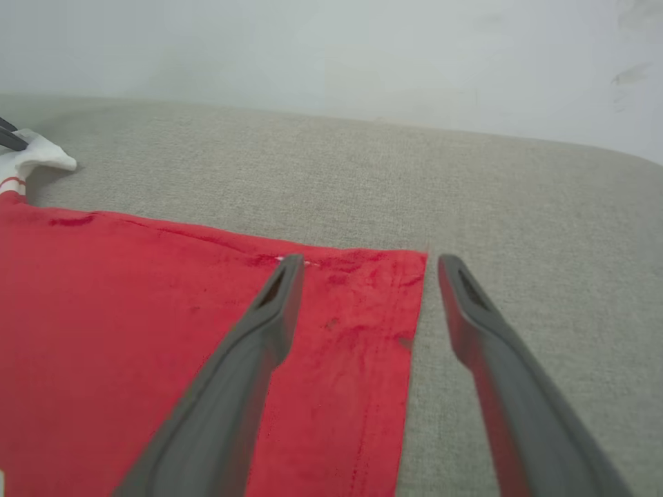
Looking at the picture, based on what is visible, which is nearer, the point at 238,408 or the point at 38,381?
the point at 238,408

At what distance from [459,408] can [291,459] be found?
0.254 feet

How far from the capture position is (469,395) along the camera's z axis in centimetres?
15.5

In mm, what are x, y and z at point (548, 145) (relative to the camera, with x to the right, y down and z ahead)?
(221, -106, 320)

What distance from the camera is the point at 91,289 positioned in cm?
20.1

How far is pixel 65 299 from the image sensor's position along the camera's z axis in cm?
19.7

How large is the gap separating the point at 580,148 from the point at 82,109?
0.538 meters

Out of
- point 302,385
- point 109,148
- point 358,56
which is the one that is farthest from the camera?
point 358,56

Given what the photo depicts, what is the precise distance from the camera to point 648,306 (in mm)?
183

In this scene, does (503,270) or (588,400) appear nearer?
(588,400)

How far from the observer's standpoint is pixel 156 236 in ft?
0.745

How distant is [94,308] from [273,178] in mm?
143

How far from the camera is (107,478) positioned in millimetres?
142

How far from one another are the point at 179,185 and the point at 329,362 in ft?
0.603

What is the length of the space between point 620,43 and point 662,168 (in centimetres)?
20.8

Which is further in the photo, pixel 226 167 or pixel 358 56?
pixel 358 56

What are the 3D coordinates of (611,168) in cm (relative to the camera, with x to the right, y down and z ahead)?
(26.8, -7.7, 29.1)

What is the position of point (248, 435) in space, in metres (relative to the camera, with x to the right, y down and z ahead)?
(-0.016, 0.037, 0.068)

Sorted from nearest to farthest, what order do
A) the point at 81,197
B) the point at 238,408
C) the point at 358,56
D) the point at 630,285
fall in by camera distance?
the point at 238,408 → the point at 630,285 → the point at 81,197 → the point at 358,56

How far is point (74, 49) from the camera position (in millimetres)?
579

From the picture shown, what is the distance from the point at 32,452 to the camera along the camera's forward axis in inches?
5.88

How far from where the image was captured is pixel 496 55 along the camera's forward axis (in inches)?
17.27

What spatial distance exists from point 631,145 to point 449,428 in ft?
1.918
